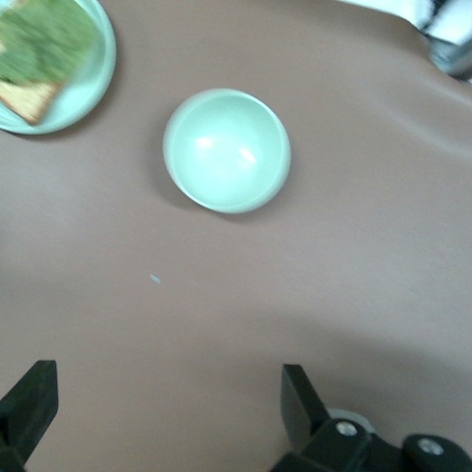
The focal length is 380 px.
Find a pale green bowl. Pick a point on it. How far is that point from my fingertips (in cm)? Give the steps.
Where the fingertips would meet: pixel (169, 384), depth ~ 16.4 cm
Pale green bowl: pixel (226, 149), depth ~ 46.8 cm
Forward = object depth - fingertip depth = 46.8 - 16.4 = 30.4 cm
Right of the fingertips ~ 5.1 cm
Down from the fingertips ~ -17.3 cm
Straight-line distance = sqrt(forward**2 + right**2 + down**2) = sqrt(30.4**2 + 5.1**2 + (-17.3)**2) = 35.3 cm
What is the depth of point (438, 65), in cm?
48.8
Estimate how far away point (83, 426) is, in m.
0.467
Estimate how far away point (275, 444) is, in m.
0.477
